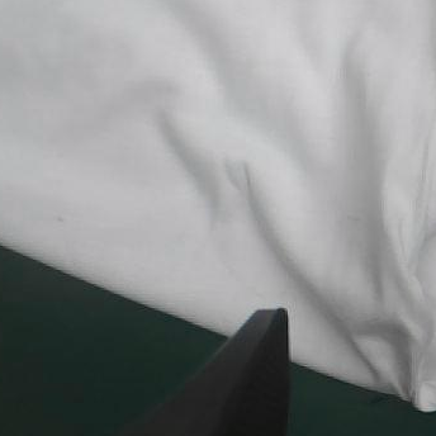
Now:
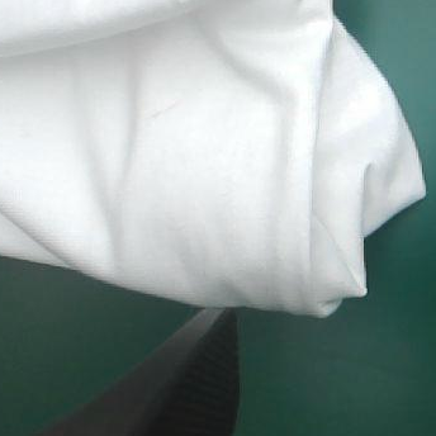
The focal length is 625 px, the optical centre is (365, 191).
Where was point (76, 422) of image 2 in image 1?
on the gripper
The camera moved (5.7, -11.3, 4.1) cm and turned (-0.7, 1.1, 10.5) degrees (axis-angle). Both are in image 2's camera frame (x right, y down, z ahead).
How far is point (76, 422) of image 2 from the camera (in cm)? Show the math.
Match in image 1: it moves with the camera, so can't triangulate
Estimated depth ≈ 8.0 cm
